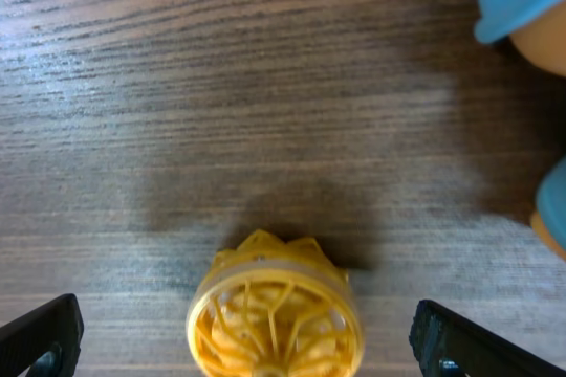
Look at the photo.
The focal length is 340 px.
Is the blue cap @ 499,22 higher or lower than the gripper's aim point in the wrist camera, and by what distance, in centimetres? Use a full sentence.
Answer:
The up/down offset of the blue cap @ 499,22 from the tool axis, in the tool frame, is 7.3cm up.
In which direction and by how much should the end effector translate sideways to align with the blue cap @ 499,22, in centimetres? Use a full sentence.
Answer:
Measured sideways from the fingers, the position of the blue cap @ 499,22 is 4.8cm right.
